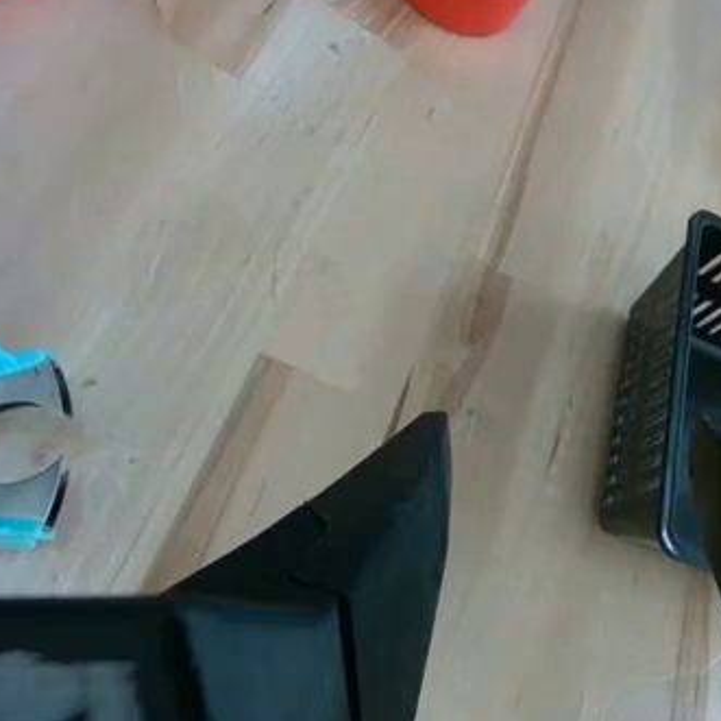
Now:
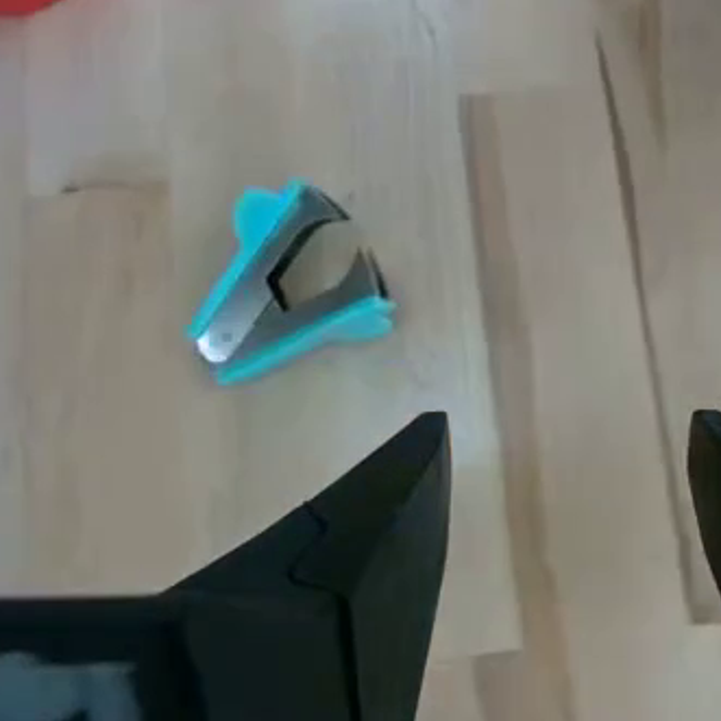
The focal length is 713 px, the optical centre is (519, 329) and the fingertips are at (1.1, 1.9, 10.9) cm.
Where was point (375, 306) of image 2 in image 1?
[30, 533]
